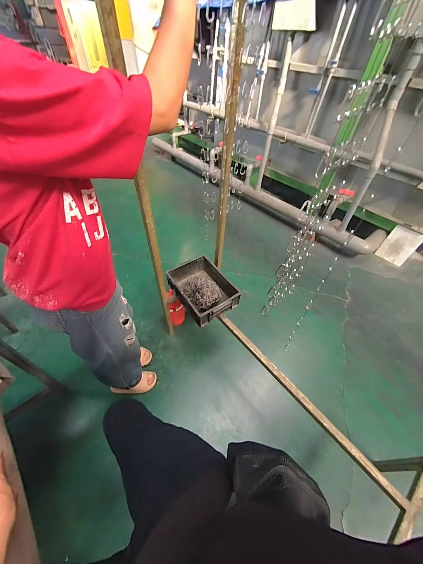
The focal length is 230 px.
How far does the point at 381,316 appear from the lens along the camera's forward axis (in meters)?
1.628

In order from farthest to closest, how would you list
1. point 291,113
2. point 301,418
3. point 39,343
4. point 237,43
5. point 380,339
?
point 291,113
point 380,339
point 39,343
point 301,418
point 237,43

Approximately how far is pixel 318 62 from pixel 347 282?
69.98 inches

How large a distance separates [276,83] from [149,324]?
2.436 meters

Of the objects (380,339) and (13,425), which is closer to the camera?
(13,425)

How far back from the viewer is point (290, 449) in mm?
1038

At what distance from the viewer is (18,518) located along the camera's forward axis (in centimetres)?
38.1

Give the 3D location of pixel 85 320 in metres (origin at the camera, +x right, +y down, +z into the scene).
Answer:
(-0.349, 0.107, 0.625)

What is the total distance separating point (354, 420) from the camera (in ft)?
3.836

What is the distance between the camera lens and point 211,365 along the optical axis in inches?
51.97

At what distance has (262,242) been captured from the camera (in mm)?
2053

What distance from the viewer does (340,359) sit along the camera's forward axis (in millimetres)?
1383

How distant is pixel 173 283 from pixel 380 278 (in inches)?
64.51

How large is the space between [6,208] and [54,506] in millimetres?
1131

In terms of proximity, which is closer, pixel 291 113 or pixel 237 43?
pixel 237 43

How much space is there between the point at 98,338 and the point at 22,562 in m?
0.461

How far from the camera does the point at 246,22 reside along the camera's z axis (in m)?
1.757

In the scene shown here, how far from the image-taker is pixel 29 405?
994mm

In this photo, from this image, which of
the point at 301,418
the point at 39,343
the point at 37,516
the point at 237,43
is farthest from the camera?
the point at 39,343

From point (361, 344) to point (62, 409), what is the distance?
1.748 metres

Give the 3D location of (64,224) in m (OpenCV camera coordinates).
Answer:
(-0.299, -0.118, 0.460)

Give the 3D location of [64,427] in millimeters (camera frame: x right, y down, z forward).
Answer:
(-666, 663, 1026)

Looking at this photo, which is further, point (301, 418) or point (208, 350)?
point (208, 350)
